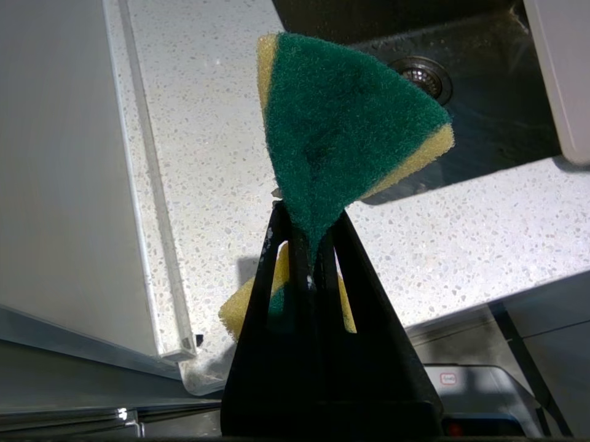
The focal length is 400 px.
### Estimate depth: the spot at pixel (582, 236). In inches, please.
12.9 inches

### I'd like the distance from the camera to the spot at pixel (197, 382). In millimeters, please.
277 millimeters

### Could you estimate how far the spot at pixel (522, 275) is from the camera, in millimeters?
313 millimeters

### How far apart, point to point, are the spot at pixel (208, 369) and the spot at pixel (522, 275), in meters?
0.247 meters

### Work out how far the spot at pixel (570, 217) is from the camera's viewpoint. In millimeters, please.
335 millimeters

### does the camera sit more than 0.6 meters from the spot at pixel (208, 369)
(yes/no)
no

